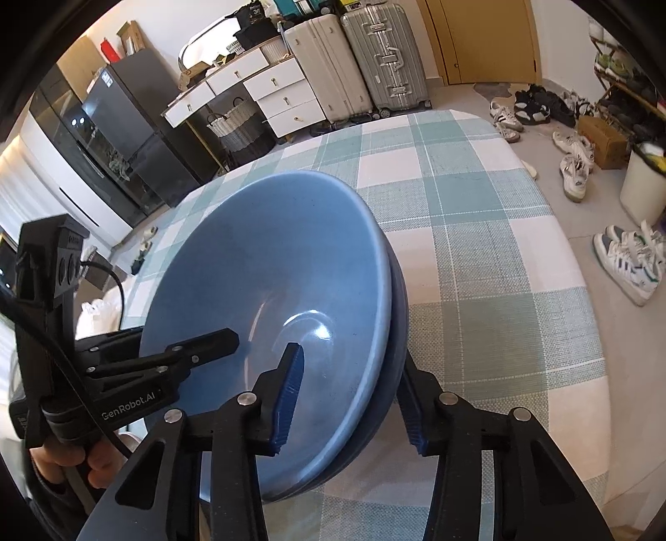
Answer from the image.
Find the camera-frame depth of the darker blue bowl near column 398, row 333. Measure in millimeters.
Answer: ~78 mm.
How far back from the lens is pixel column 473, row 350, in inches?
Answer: ~6.8 in.
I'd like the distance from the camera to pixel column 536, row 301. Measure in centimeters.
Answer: ~16.8 cm.
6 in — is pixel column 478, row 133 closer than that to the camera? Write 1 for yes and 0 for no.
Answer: 0
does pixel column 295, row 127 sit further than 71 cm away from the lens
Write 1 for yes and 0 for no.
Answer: 1
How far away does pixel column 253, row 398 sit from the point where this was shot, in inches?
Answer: ~3.0 in.
